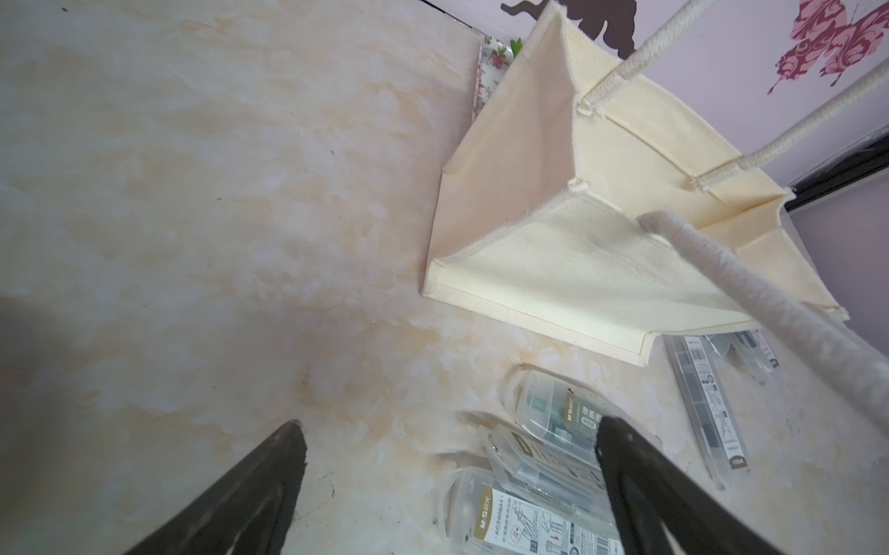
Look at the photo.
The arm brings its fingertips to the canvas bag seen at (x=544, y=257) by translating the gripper 6 cm to the right, 1 cm up and 11 cm forward.
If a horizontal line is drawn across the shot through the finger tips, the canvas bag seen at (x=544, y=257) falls above it.
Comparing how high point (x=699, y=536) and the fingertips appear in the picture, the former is lower.
